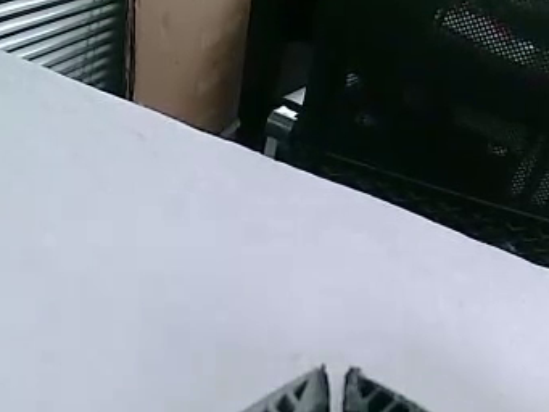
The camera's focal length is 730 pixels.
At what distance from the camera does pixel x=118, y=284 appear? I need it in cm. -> I'd say 30.1 cm.
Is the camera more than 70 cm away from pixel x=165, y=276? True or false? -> false
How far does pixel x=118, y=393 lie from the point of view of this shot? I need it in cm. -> 25.4 cm.
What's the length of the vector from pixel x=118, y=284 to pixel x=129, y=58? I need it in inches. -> 28.8 in or so.
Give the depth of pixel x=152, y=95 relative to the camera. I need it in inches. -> Around 41.9 in.
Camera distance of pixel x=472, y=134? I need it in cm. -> It's roughly 60.3 cm from the lens.
